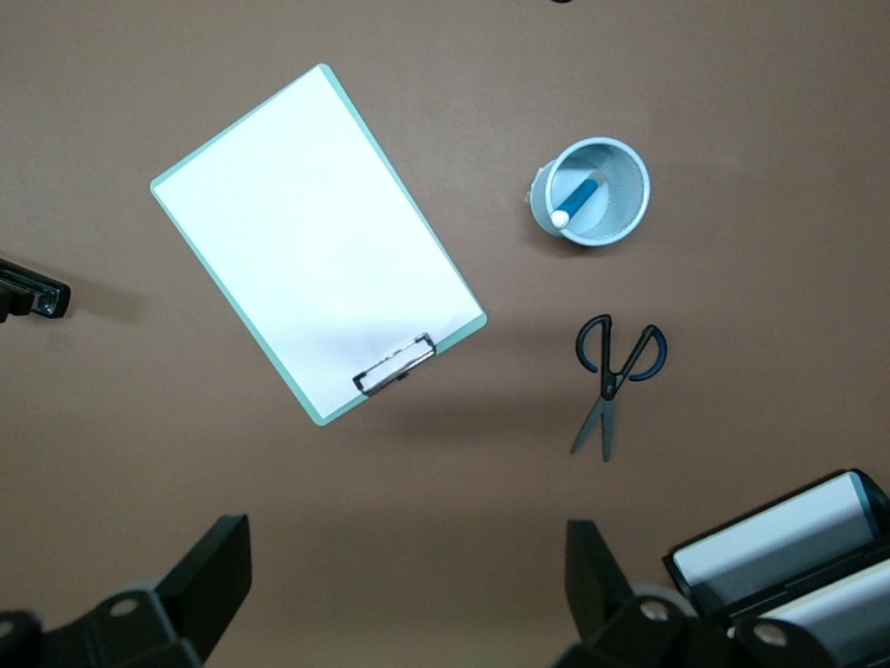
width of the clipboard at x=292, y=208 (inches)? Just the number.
8.7
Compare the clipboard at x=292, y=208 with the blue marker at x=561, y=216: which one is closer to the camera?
blue marker
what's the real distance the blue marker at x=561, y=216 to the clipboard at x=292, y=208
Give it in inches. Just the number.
10.9
